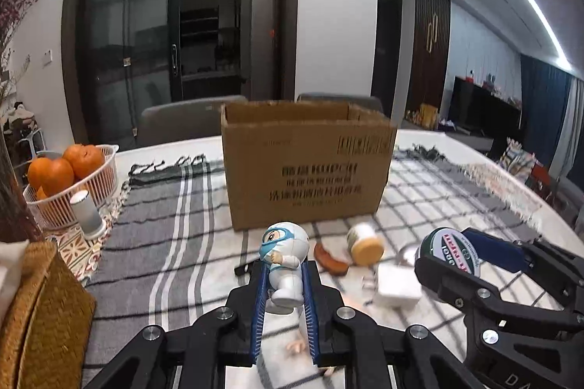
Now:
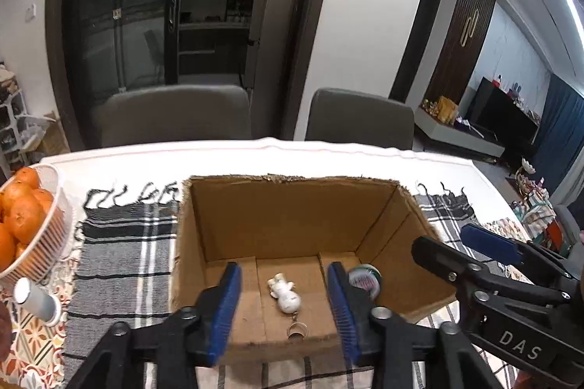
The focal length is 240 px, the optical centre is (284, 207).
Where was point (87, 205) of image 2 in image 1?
[132, 172]
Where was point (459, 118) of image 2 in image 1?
[442, 121]
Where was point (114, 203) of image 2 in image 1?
[155, 169]
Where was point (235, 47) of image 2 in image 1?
[228, 94]
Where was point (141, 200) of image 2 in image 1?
[177, 164]
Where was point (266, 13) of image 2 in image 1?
[252, 54]
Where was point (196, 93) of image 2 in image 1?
[210, 103]
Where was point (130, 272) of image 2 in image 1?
[172, 196]
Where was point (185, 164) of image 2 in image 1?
[208, 149]
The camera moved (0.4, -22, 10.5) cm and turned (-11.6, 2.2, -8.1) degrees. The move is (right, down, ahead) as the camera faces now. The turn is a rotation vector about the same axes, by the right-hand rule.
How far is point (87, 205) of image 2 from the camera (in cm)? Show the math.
In image 1: (132, 172)
Lens distortion: too large to triangulate
Depth by eye: about 32.9 cm
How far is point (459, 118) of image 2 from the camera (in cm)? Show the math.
In image 1: (442, 121)
Lens distortion: too large to triangulate
Depth by eye: about 215.5 cm
